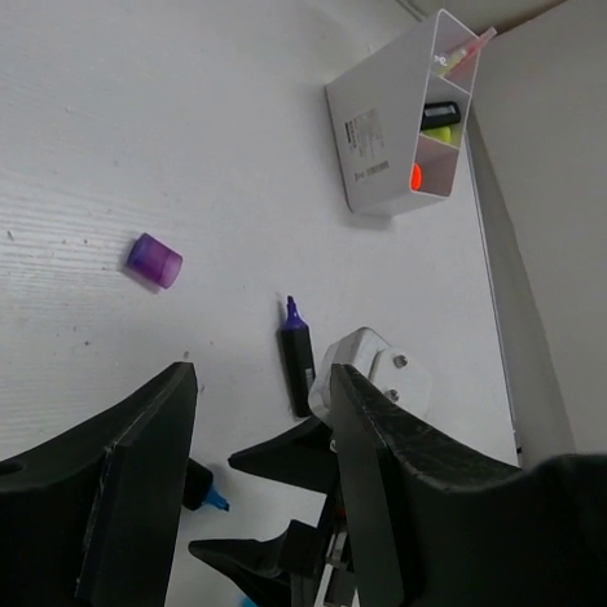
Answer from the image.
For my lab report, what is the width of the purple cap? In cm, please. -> 2.4
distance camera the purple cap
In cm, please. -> 32.8
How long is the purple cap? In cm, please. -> 3.4
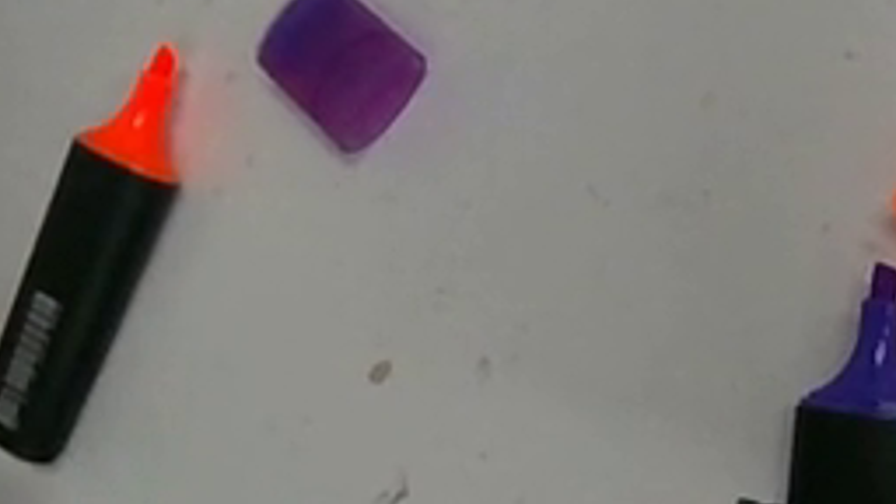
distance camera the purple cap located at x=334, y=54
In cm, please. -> 29.1
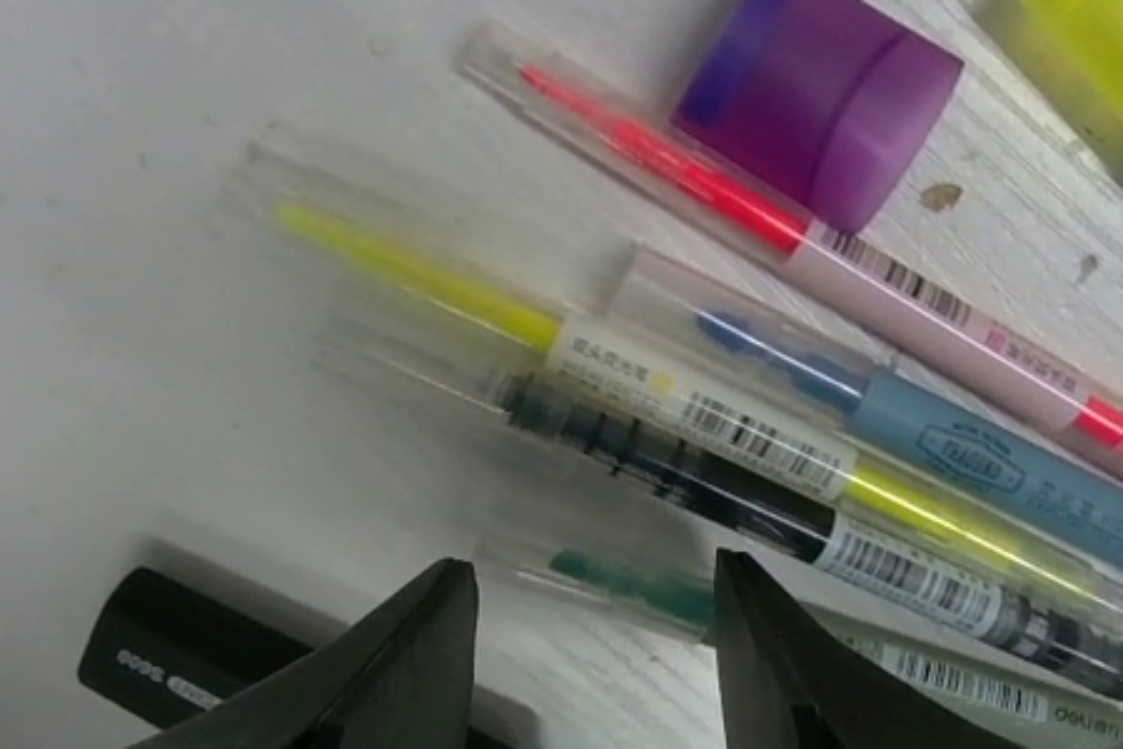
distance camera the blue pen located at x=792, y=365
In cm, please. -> 14.7
